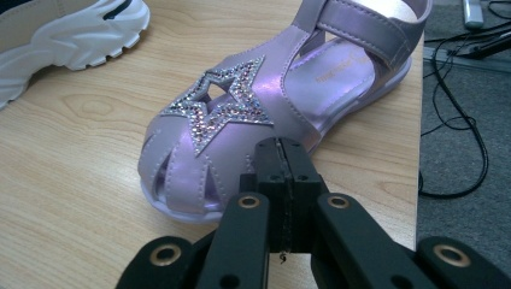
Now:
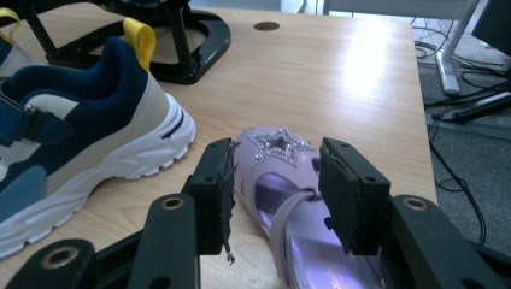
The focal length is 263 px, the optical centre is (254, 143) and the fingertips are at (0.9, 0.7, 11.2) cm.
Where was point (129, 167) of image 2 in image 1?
[68, 53]
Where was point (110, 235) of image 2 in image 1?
[46, 121]
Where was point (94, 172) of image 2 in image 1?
[24, 54]
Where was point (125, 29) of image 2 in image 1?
out of view
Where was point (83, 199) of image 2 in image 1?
[19, 87]
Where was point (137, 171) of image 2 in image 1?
[80, 59]
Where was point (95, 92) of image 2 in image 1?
out of view
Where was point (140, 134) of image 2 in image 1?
[73, 8]
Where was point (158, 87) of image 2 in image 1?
out of view
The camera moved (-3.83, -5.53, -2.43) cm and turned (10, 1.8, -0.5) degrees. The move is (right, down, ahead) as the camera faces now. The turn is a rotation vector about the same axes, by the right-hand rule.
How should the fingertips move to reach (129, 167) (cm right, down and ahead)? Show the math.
In image 1: (68, 53)
Lens distortion: small
Without the rotation = (68, 53) rotated by (-10, -1.8, 0.5) degrees = (64, 99)
Disparity in y = 99 - 167 = -68 px
Pixels from centre = 99 - 143 = -44 px
Depth = (focal length × move down - pixels from centre × move ahead) / disparity = (263 × (-5.53) - (-44) × (-2.43)) / (-68) = (-1454.39 - 106.92) / (-68) = -1561.31 / (-68) = 23.0 cm
Right of the camera = (x - centre x) × depth / focal length = (129 - 254) × 23.0 / 263 = -10.9 cm
Down from the camera = (y - centre y) × depth / focal length = (167 - 143) × 23.0 / 263 = 2.1 cm
From the fingertips = (right, down, depth) - fingertips = (-10.9, 2.1, 23.0) - (0.9, 0.7, 11.2) = (-11.8, 1.4, 11.8) cm
Between the fingers? no
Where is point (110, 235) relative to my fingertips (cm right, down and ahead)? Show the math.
In image 1: (46, 121)
Lens distortion: small
Without the rotation = (46, 121) rotated by (-10, -1.8, 0.5) degrees = (32, 165)
Disparity in x = 32 - 110 = -78 px
Pixels from centre = 32 - 254 = -222 px
Depth = (focal length × move right - pixels from centre × move ahead) / disparity = (263 × (-3.83) - (-222) × (-2.43)) / (-78) = (-1007.29 - 539.46) / (-78) = -1546.75 / (-78) = 19.8 cm
Right of the camera ≈ -11.0 cm
Down from the camera ≈ 7.0 cm
From the fingertips = (right, down, depth) - fingertips = (-11.0, 7.0, 19.8) - (0.9, 0.7, 11.2) = (-11.9, 6.3, 8.6) cm
Between the fingers? no
